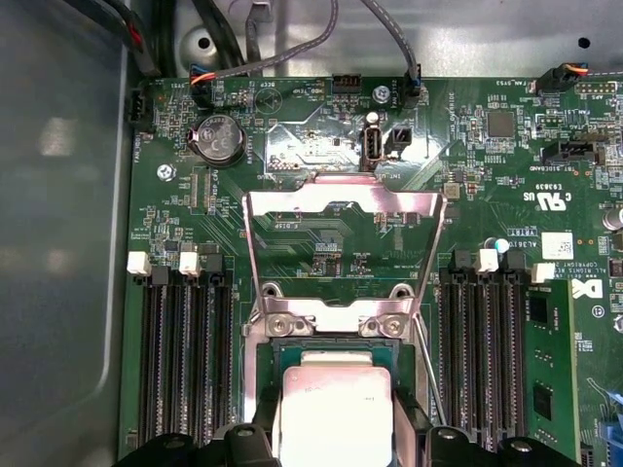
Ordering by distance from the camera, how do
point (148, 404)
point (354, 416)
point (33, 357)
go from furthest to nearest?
point (148, 404)
point (354, 416)
point (33, 357)

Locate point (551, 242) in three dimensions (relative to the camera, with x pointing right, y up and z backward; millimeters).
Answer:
(102, -2, -162)

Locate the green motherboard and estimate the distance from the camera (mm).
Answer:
[487, 195], 165 mm

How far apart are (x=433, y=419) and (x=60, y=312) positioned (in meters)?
0.14

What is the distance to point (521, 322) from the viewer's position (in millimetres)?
154

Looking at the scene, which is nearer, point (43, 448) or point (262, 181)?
point (43, 448)

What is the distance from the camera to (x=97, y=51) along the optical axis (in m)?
0.15

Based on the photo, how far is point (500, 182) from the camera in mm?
165

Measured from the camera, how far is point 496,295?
0.510 ft

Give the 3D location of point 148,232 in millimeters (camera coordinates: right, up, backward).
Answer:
(-71, 3, -167)

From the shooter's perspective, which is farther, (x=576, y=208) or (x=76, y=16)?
(x=576, y=208)

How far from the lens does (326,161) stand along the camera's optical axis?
0.549 feet

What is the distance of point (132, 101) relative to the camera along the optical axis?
163 millimetres

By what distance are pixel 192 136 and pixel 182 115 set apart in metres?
0.02

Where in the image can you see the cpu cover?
[283, 201]

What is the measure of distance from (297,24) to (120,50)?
3.26 inches

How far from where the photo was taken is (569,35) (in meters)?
0.18

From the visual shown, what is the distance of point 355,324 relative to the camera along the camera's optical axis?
15.5 centimetres

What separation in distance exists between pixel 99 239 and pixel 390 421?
0.430ft
